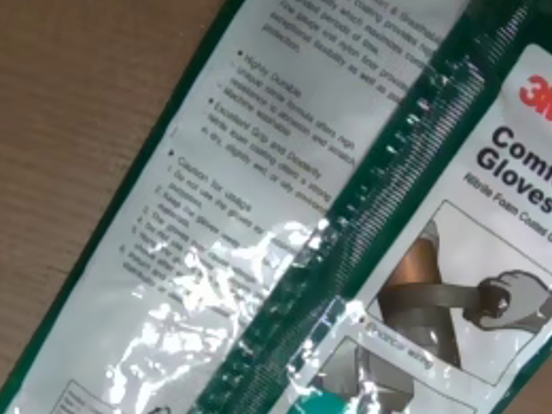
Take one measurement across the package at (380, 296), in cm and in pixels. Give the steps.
Actual size ≈ 13.8 cm
Edge pixels: (166, 112), (505, 405)
Apparent size = √((505 - 166)² + (405 - 112)²) = 448 px
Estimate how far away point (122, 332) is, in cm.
22.0
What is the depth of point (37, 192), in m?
0.209
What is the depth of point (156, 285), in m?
0.215
